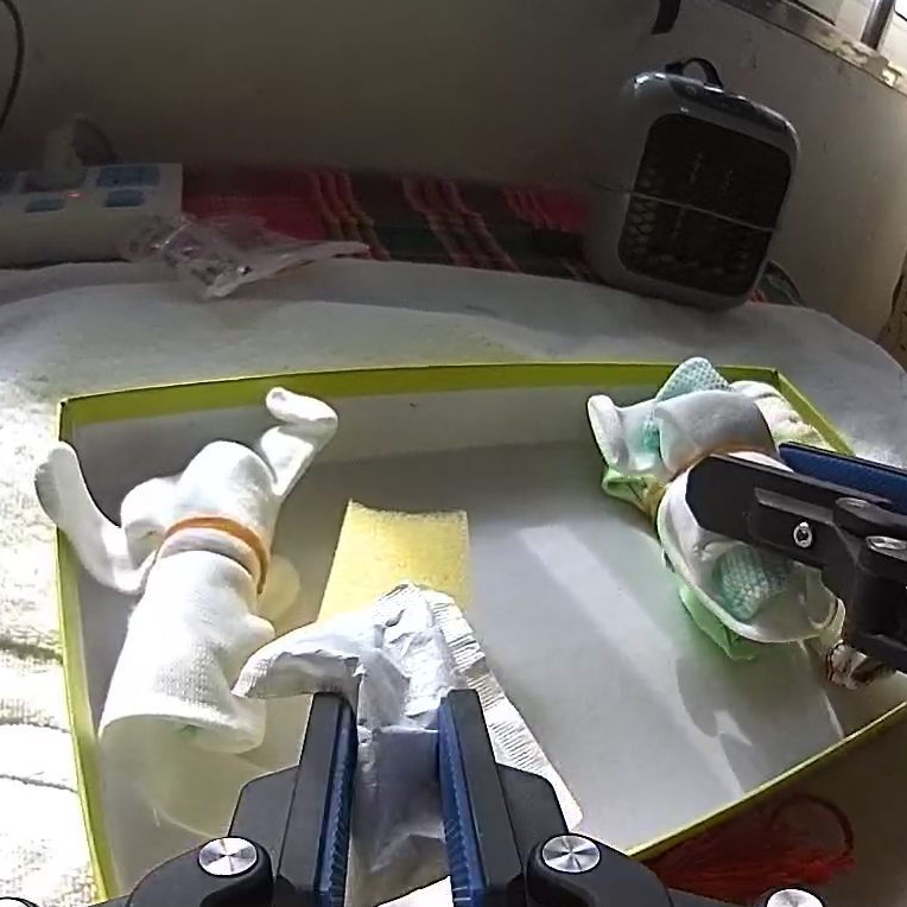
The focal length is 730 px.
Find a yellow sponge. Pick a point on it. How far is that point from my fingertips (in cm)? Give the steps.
Where the fingertips would meet: at (387, 716), depth ≈ 13.1 cm
Yellow sponge: at (380, 550), depth ≈ 16.9 cm
Forward = object depth - fingertip depth = 16.9 - 13.1 = 3.8 cm
Right of the fingertips ≈ -0.2 cm
Down from the fingertips ≈ -2.9 cm
Distance = sqrt(forward^2 + right^2 + down^2) = sqrt(3.8^2 + (-0.2)^2 + (-2.9)^2) = 4.8 cm
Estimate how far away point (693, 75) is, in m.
0.36
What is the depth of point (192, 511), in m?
0.16
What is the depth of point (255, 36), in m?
0.37
